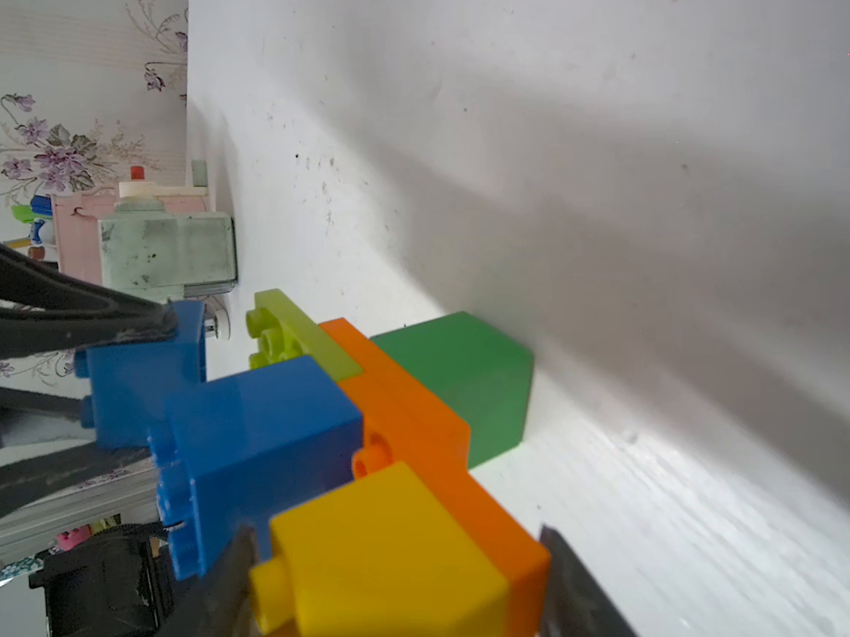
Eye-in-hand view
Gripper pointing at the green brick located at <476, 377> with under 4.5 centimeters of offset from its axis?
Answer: Yes
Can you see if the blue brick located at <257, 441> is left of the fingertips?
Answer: Yes
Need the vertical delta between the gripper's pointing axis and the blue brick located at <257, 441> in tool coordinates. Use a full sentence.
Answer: Measured in the wrist cam image, the blue brick located at <257, 441>'s vertical distance from the end effector's aim line is 1.6 centimeters up.
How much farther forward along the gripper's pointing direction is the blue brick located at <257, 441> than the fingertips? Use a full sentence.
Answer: To be level with the blue brick located at <257, 441>, the gripper must still advance 1.2 centimeters.
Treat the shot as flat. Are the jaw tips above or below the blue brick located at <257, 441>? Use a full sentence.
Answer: The jaw tips appear below the blue brick located at <257, 441> in the shot.
